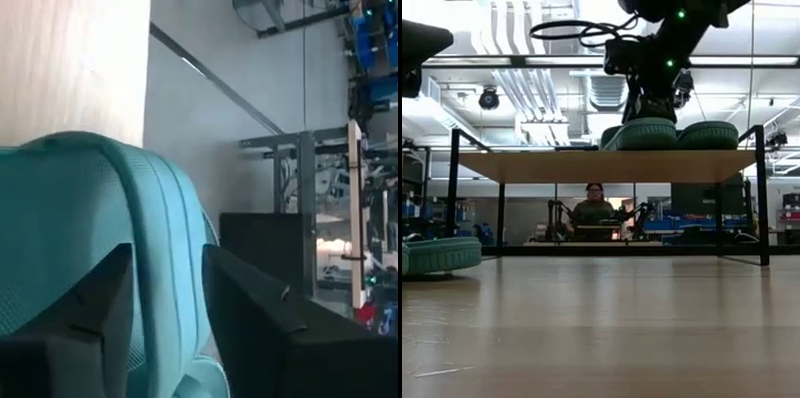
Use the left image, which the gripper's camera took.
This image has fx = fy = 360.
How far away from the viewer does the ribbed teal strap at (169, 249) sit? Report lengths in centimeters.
12.2 cm
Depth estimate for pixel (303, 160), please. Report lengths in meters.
2.732 m
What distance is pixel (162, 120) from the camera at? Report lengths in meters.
1.958 m
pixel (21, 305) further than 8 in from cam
nope
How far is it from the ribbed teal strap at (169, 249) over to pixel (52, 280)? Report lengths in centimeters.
4.3 cm
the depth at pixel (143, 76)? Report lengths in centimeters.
21.3 cm
